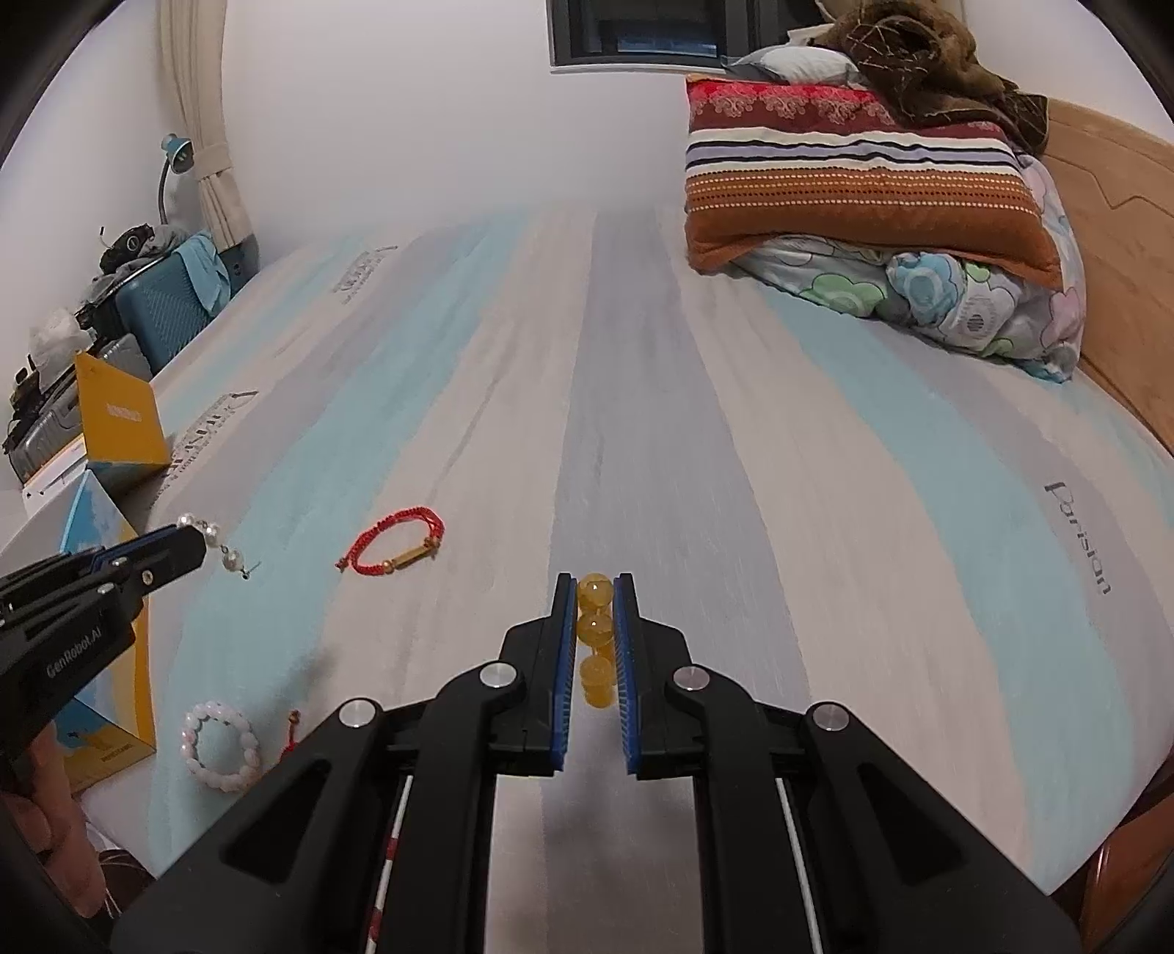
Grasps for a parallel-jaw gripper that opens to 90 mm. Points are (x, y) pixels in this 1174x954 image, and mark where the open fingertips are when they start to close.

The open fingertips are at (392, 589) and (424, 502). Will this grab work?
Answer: Yes

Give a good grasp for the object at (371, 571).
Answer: [[386, 507], [407, 589]]

